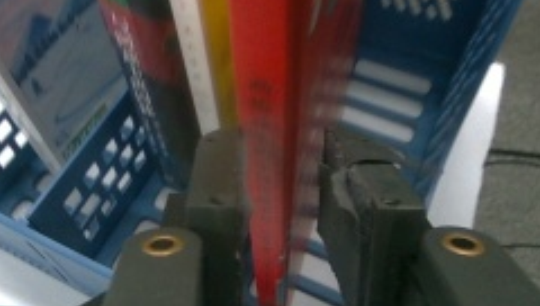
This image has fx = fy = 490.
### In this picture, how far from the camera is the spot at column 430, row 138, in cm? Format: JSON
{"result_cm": 34.7}

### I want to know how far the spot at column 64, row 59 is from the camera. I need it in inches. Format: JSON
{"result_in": 10.9}

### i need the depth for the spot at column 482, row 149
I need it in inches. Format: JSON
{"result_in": 13.9}

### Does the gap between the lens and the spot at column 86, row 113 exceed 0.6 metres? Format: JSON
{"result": false}

